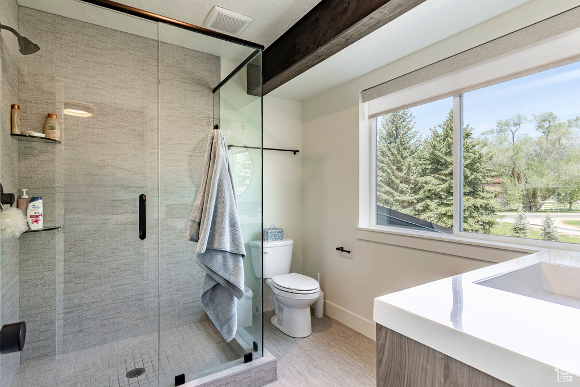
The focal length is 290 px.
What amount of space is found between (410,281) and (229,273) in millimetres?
1348

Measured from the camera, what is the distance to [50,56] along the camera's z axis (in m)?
1.35

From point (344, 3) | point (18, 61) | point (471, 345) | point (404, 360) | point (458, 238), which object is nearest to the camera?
point (471, 345)

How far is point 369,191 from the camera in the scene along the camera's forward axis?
268cm

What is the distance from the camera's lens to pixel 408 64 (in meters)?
2.22

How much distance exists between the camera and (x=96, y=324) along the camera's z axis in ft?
4.75

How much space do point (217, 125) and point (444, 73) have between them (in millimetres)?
1559

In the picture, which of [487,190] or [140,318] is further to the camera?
[487,190]

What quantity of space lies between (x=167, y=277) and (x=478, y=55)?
2263 millimetres

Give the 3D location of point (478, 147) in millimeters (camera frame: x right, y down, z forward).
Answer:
(1268, -308, 1969)

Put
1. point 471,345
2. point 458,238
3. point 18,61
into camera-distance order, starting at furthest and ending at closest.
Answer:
point 458,238 > point 18,61 > point 471,345

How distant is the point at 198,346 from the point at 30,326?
31.0 inches

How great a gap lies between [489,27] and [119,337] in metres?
2.70

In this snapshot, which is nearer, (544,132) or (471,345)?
(471,345)

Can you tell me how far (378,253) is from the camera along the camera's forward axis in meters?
2.43

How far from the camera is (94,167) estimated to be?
57.2 inches

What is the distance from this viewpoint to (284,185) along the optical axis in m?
3.19

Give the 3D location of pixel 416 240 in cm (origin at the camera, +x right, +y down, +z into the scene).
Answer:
(92, 34, 214)

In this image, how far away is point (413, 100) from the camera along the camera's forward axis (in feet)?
7.34

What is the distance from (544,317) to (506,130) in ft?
5.20

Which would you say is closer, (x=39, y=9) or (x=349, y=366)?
(x=39, y=9)

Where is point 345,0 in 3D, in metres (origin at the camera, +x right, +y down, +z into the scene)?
(0.30, -1.04, 1.58)

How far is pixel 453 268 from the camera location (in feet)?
6.31
